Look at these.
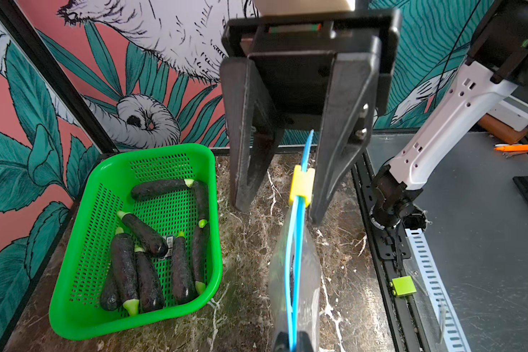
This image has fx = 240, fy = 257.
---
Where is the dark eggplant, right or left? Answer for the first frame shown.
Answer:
left
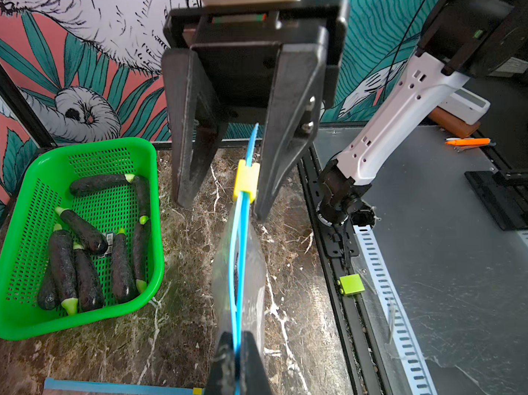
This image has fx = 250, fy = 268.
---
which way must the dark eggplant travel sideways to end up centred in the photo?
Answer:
right
